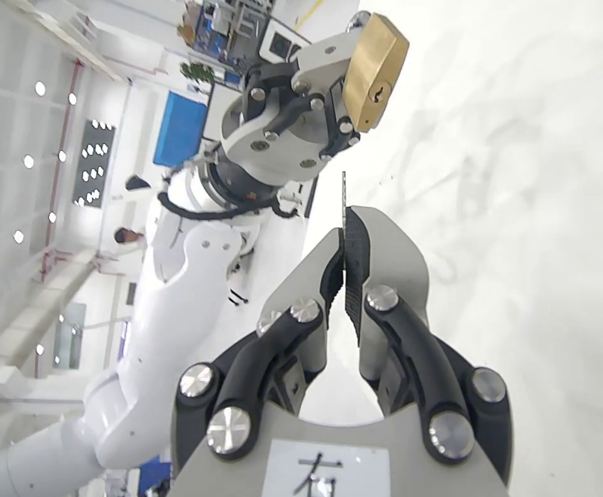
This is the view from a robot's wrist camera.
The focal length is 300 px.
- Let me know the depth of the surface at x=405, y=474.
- 6.6 cm
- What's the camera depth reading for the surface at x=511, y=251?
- 22.9 cm
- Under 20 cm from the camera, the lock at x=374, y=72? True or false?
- true
